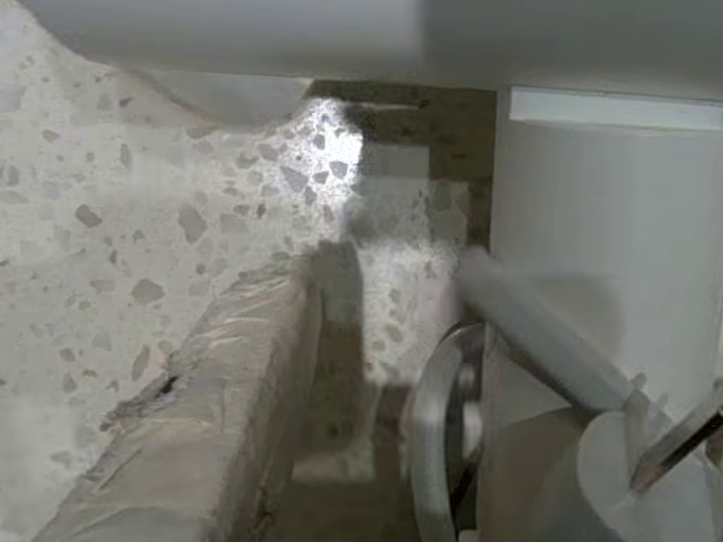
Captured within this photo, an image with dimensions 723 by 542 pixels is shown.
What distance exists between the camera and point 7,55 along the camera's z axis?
16.9 cm

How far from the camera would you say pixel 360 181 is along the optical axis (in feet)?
0.543

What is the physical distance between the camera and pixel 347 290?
16.7cm

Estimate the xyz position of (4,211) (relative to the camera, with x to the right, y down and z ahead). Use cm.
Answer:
(-6.6, -1.1, 17.2)

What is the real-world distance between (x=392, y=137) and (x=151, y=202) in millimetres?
47

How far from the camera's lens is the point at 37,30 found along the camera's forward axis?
16.9 cm

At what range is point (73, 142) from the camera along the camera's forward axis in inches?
6.68

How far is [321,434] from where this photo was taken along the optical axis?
169 millimetres

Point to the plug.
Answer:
[631, 527]

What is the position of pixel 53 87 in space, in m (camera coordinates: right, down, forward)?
(-0.055, -0.033, 0.169)

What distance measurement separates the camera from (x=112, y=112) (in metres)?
0.169

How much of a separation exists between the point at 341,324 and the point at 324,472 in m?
0.030

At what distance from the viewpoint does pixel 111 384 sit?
0.173m

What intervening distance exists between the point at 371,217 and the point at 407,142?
16 millimetres
